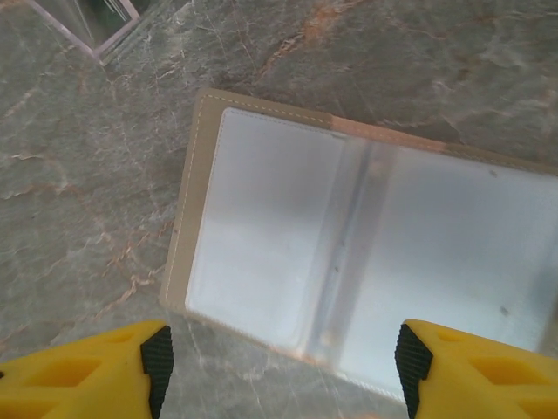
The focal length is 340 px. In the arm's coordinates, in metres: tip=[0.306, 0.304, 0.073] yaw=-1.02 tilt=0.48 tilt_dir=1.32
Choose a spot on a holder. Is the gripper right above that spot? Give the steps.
Holder: pixel (349, 253)
Going straight down, the gripper lands at: (322, 282)
Gap right in the picture ≈ 0.010 m
Gap up in the picture ≈ 0.013 m
Picture right, in the arm's axes = (cos(yaw), sin(yaw)) = (cos(-1.02), sin(-1.02)) = (0.523, -0.852)
Picture up, in the arm's axes = (-sin(yaw), cos(yaw)) = (0.852, 0.523)
Move = gap right * picture right + gap up * picture up = 0.010 * (0.523, -0.852) + 0.013 * (0.852, 0.523) = (0.016, -0.002) m
Goal = tip + move = (0.306, 0.304) + (0.016, -0.002) = (0.322, 0.302) m
Distance to move = sqrt(0.016^2 + (-0.002)^2) = 0.016 m
Lined up (within 0.02 m)? 0.016 < 0.02, so yes
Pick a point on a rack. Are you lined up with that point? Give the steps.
Rack: pixel (96, 26)
Going straight down, the gripper lands at: (322, 282)
Gap right in the picture ≈ -0.105 m
Gap up in the picture ≈ 0.110 m
Picture right, in the arm's axes = (cos(yaw), sin(yaw)) = (cos(-1.02), sin(-1.02)) = (0.523, -0.852)
Picture up, in the arm's axes = (-sin(yaw), cos(yaw)) = (0.852, 0.523)
Move = gap right * picture right + gap up * picture up = -0.105 * (0.523, -0.852) + 0.110 * (0.852, 0.523) = (0.039, 0.147) m
Goal = tip + move = (0.306, 0.304) + (0.039, 0.147) = (0.345, 0.451) m
Distance to move = sqrt(0.039^2 + 0.147^2) = 0.152 m
Lined up (within 0.02 m)? 0.152 >= 0.02, so no
